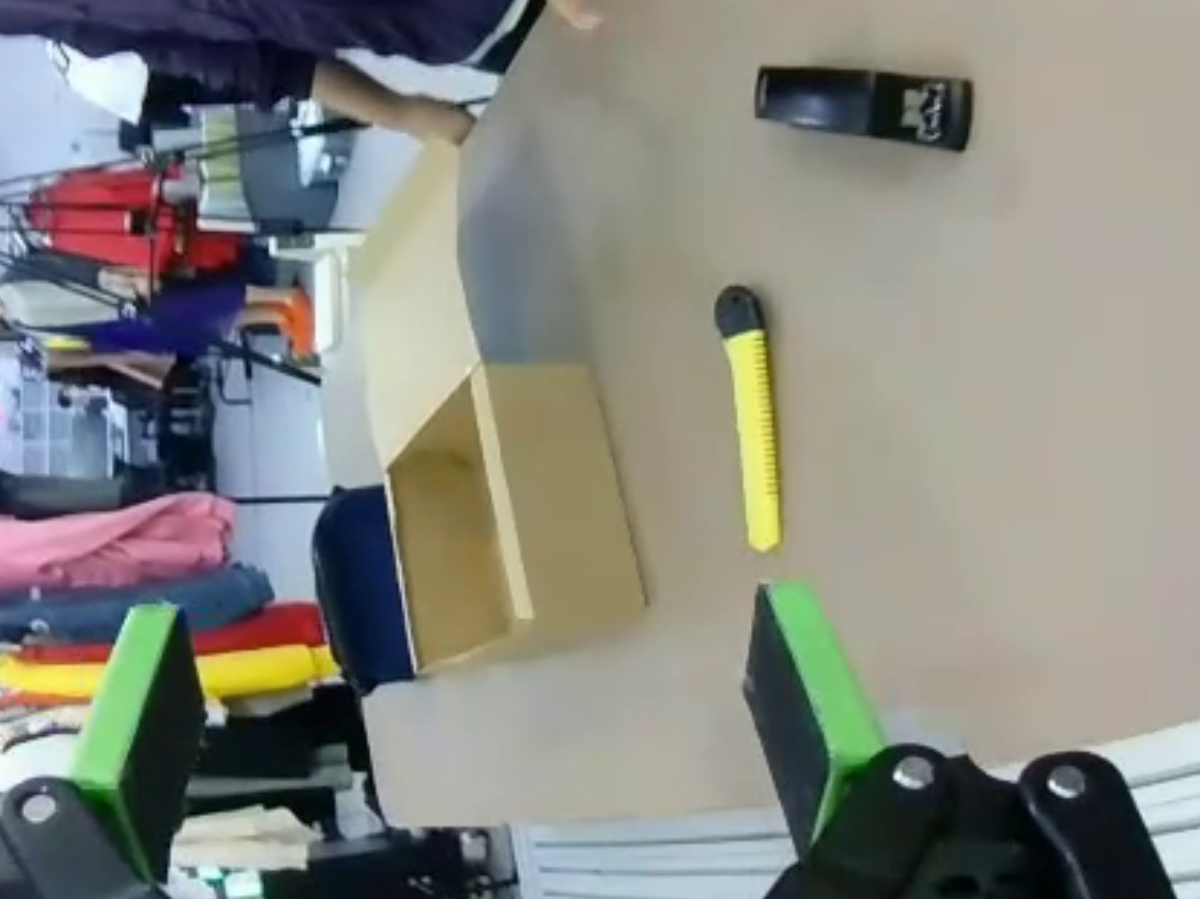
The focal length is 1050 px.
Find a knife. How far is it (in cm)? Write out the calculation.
Location: (750, 420)
Opposite edges: (735, 288), (774, 551)
Apparent size = √((774 - 735)² + (551 - 288)²) = 266 px
Physical size ≈ 14.6 cm
Depth = focal length × physical size / apparent size = 1050 × 14.6 / 266 = 57.6 cm
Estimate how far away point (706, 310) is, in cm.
61.2
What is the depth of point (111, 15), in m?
0.830
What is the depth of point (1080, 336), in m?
0.370
